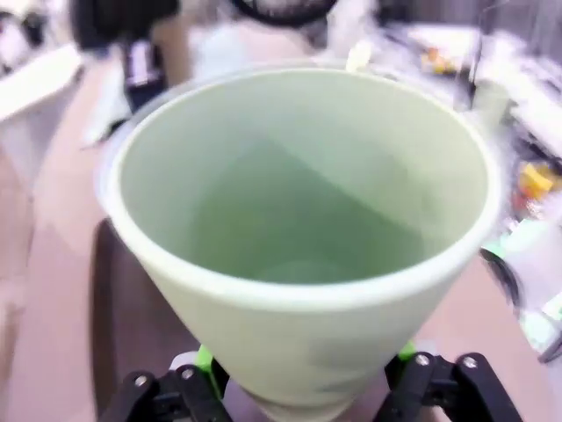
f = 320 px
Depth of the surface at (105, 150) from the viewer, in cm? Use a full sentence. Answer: The camera sees the surface at (105, 150) at a depth of 49.8 cm.
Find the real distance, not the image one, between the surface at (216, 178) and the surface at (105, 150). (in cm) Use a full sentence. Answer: The estimated distance from the surface at (105, 150) to the surface at (216, 178) is 48.8 cm.
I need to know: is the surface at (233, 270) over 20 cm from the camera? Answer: No
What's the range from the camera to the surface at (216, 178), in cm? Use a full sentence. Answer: The z-distance from the camera to the surface at (216, 178) is 11.3 cm.
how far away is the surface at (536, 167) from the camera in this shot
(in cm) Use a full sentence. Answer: The estimated depth of the surface at (536, 167) from the camera is 51.2 cm.
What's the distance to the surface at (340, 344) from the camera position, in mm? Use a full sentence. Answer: From the viewpoint of this photo, the surface at (340, 344) is 56 mm away.
